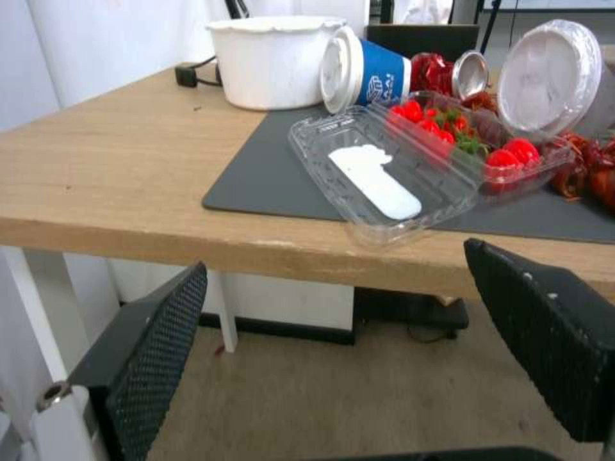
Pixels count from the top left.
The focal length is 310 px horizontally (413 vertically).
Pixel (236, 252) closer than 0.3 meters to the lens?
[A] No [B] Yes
B
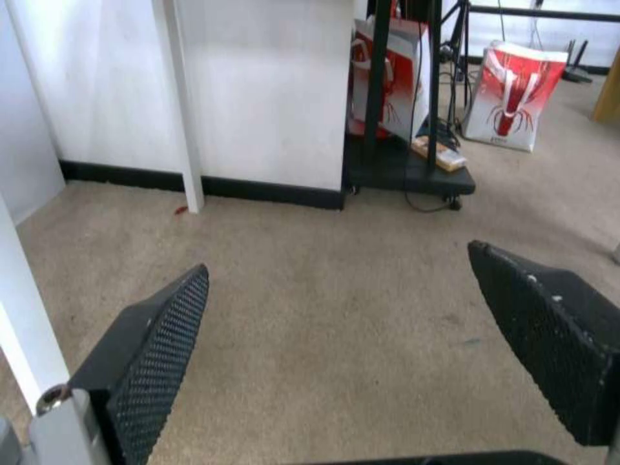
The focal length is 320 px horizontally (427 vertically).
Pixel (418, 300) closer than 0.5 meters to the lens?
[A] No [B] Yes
A
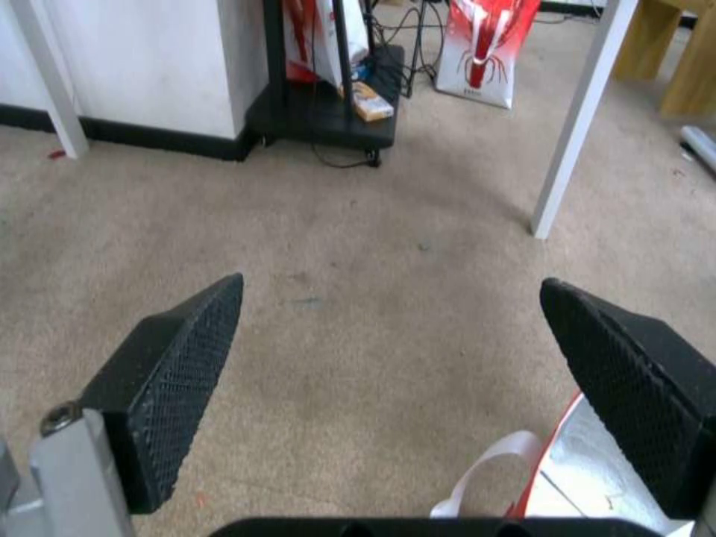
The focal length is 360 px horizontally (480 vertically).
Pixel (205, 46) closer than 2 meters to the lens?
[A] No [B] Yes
B
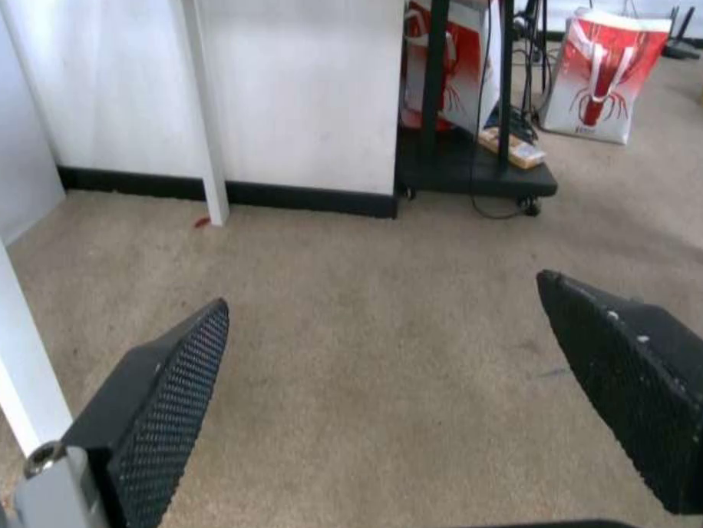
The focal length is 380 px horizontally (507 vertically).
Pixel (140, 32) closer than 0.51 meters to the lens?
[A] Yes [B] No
B
